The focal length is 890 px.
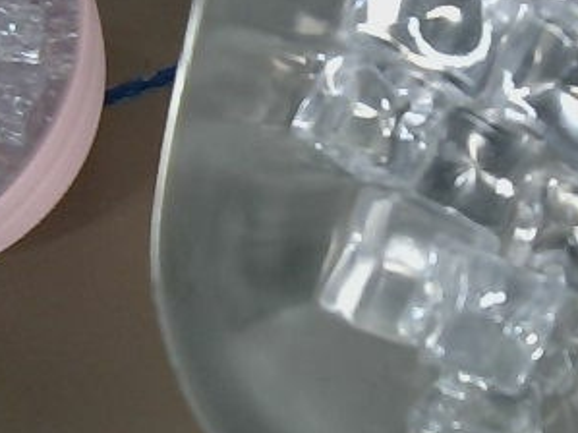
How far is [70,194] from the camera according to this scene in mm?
446

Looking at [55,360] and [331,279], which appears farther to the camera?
[55,360]

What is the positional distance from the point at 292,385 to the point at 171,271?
0.085ft

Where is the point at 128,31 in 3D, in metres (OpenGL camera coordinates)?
(-0.079, 0.092, -0.464)

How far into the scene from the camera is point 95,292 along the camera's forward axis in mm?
430

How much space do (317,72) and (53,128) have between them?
0.697ft

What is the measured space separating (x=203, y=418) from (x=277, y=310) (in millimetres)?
23

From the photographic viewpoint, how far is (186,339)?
138mm

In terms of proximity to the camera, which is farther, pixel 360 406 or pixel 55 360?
pixel 55 360

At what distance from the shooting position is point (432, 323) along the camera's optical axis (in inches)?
5.74

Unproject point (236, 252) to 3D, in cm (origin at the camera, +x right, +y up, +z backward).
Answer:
(-0.8, -0.6, -14.9)

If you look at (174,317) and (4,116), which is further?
(4,116)

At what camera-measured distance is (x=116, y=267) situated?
1.416 feet

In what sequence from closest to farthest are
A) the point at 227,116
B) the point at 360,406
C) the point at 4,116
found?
the point at 360,406 < the point at 227,116 < the point at 4,116

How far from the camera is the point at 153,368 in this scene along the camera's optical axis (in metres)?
0.416

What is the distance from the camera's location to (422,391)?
5.45 inches

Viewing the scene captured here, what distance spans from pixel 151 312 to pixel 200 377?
292 millimetres

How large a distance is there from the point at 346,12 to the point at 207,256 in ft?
0.162

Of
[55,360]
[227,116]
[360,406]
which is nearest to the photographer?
[360,406]

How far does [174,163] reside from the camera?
15.2 cm

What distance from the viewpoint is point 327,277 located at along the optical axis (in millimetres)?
151

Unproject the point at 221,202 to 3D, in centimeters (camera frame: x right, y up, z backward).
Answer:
(-1.1, 0.2, -15.2)

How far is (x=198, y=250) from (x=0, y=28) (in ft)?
0.928
